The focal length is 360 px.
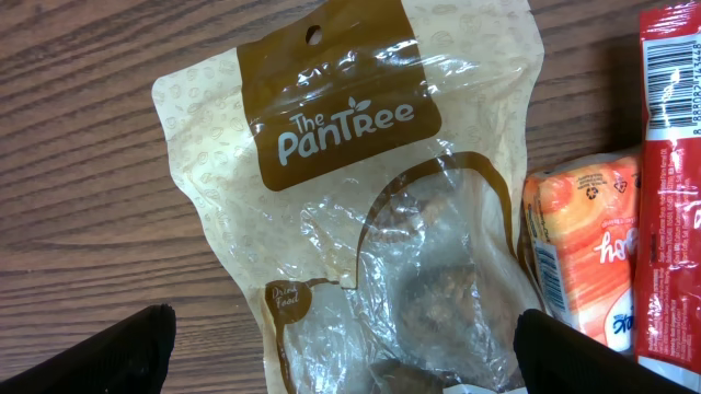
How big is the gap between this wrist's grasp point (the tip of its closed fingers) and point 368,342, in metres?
0.066

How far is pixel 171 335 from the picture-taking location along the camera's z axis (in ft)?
0.312

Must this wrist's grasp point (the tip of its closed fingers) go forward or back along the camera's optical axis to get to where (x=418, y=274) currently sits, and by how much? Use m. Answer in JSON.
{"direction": "forward", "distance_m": 0.048}

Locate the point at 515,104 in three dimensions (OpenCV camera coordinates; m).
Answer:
(0.066, -0.036, 0.139)

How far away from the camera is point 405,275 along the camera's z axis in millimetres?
143

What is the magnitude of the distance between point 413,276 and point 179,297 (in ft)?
0.379

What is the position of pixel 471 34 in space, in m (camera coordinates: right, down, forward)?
(0.048, -0.062, 0.136)

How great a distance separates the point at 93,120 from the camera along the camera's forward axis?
16.0 centimetres

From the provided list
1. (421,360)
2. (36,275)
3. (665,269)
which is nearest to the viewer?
(665,269)

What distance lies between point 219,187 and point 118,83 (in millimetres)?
66

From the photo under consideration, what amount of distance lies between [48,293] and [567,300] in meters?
0.242

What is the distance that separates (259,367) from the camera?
0.179 meters

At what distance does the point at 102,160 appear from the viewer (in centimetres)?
16.3

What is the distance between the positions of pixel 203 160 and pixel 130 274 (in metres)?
0.074

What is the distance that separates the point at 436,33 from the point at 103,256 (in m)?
0.183

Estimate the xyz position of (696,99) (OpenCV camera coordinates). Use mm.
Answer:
(109, -30, 110)

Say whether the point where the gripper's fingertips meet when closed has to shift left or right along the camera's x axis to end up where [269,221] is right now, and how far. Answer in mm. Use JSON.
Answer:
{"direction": "left", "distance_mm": 32}

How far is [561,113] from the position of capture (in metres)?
0.147

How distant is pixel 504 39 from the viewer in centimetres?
13.5

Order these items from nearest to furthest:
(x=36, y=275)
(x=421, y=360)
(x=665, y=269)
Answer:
(x=665, y=269), (x=421, y=360), (x=36, y=275)

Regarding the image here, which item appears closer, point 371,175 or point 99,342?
point 99,342

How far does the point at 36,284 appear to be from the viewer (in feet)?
0.585

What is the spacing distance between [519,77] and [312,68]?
0.080 m

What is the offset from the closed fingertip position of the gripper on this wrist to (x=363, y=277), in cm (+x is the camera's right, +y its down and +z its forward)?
(0.7, -0.2, 5.0)

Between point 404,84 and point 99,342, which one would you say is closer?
point 99,342

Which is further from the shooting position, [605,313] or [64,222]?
[64,222]

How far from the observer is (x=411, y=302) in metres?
0.146
